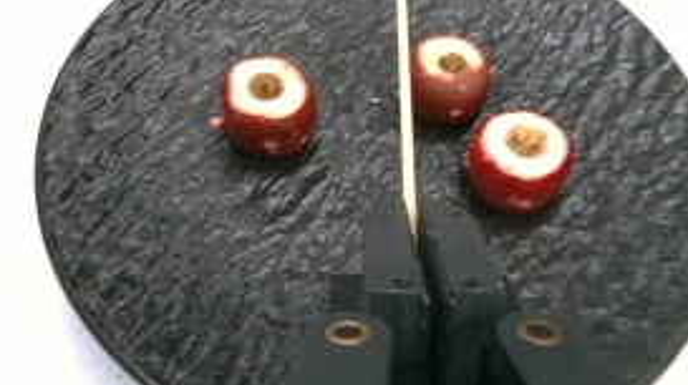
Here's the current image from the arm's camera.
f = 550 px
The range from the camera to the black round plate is 6.1 inches.
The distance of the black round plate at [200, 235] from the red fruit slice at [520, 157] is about 3.7 inches.
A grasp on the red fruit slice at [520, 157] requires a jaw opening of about 1.1 inches.
